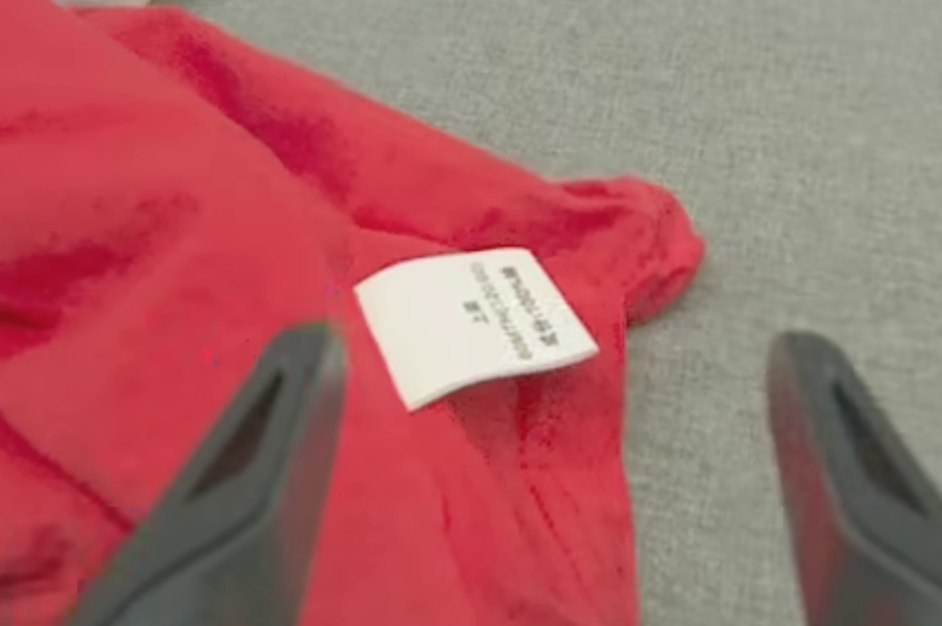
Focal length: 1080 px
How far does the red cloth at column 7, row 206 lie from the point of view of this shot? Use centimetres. approximately 16.4 centimetres
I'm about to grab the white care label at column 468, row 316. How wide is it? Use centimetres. approximately 3.0 centimetres
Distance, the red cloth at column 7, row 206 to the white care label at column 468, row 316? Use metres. approximately 0.072 metres
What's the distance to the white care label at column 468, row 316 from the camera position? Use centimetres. approximately 16.3 centimetres
